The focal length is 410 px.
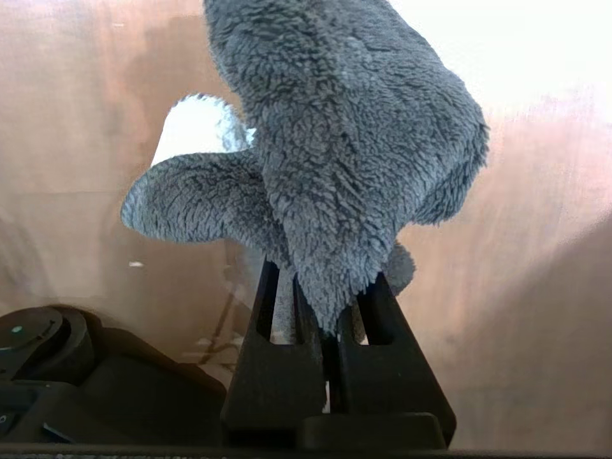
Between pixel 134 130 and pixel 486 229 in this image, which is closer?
pixel 134 130

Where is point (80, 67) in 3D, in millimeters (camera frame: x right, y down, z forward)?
(-227, -163, 392)

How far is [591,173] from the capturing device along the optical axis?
1.555ft

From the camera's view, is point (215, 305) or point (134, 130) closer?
point (134, 130)

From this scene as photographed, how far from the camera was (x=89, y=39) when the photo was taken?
383 millimetres

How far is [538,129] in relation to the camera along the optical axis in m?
0.45

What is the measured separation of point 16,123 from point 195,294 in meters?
0.27

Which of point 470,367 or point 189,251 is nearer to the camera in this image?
point 189,251

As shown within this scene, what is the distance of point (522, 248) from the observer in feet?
1.66

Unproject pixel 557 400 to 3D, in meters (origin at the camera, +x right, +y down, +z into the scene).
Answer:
(0.365, 0.250, 0.616)

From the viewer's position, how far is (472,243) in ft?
1.63

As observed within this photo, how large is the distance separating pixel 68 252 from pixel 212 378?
0.821ft

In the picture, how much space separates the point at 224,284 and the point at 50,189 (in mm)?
225

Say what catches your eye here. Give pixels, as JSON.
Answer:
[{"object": "cloth", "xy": [331, 166]}]

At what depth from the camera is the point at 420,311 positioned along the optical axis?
1.741 ft

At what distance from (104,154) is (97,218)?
0.08 m

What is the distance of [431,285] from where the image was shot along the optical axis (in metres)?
0.52

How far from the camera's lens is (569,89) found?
1.425ft
